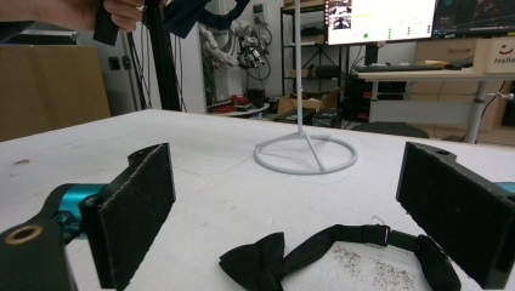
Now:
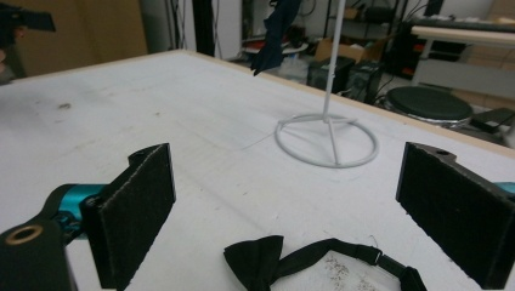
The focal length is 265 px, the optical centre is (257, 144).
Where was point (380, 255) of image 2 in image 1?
[389, 231]
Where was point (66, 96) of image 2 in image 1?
[24, 154]
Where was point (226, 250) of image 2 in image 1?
[221, 258]
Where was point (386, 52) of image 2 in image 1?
[341, 102]
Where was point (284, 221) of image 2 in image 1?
[280, 224]
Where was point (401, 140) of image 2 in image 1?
[375, 146]
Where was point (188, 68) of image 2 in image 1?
[158, 119]
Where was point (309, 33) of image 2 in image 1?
[268, 94]
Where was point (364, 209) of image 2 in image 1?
[359, 201]
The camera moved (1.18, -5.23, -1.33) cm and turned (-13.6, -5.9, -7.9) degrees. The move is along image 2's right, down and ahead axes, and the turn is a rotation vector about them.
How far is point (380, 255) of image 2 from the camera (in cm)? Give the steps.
Match in image 1: (389, 231)
Lens distortion: small
Without the rotation = (389, 231) rotated by (13.6, 5.9, 7.9) degrees = (407, 187)
Disparity in y = 187 − 255 = -68 px
Pixels from centre = 187 − 144 = 43 px
Depth = (focal length × move down − pixels from centre × move ahead) / disparity = (265 × (-5.23) − 43 × (-1.33)) / (-68) = (-1385.95 − (-57.19)) / (-68) = -1328.76 / (-68) = 19.5 cm
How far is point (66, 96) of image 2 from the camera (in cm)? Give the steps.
Match in image 1: (24, 154)
Lens distortion: small
Without the rotation = (24, 154) rotated by (13.6, 5.9, 7.9) degrees = (67, 63)
Disparity in y = 63 − 96 = -33 px
Pixels from centre = 63 − 144 = -81 px
Depth = (focal length × move down − pixels from centre × move ahead) / disparity = (265 × (-5.23) − (-81) × (-1.33)) / (-33) = (-1385.95 − 107.73) / (-33) = -1493.68 / (-33) = 45.3 cm
